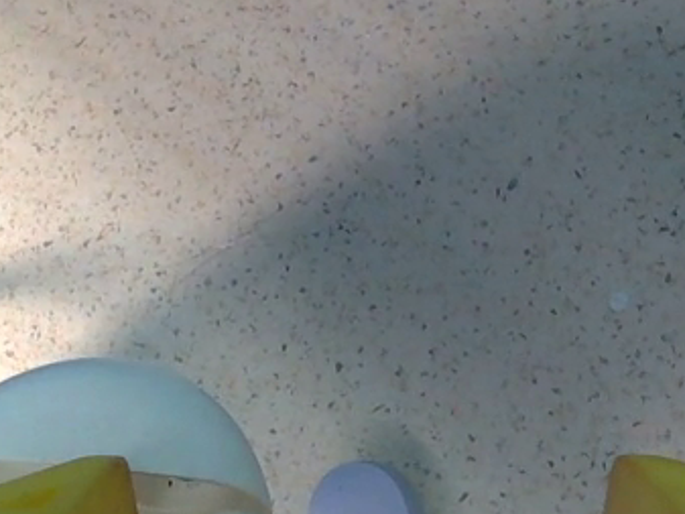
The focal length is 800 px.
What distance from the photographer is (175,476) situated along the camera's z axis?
0.330 feet

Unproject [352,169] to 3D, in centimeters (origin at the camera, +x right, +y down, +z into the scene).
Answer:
(0.5, -4.0, 36.1)

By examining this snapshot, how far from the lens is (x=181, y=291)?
383 millimetres

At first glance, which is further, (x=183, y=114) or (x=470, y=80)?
(x=183, y=114)

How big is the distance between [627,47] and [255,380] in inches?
8.38

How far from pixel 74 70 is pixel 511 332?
0.955 ft

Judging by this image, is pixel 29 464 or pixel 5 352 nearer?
pixel 29 464

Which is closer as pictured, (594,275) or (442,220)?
(594,275)

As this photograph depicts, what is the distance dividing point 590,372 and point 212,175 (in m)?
0.200

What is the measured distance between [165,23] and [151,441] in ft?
1.206

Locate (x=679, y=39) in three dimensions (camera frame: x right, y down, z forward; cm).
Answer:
(13.6, -8.8, 31.3)

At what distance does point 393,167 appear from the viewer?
0.353 metres

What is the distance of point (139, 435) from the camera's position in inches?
4.05

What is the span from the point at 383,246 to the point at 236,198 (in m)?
0.082

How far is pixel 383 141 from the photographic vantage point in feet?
1.173

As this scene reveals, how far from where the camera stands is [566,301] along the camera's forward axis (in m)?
0.309

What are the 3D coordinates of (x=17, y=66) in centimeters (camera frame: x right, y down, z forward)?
(-19.4, -11.4, 47.1)

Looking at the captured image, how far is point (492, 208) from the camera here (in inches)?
12.96

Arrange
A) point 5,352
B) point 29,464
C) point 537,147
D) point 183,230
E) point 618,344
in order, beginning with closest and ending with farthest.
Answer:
1. point 29,464
2. point 618,344
3. point 537,147
4. point 183,230
5. point 5,352

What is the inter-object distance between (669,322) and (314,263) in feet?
0.491

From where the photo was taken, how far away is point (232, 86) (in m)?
0.400

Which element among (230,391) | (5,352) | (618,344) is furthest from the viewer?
(5,352)

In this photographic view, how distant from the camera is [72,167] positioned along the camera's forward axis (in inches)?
17.01
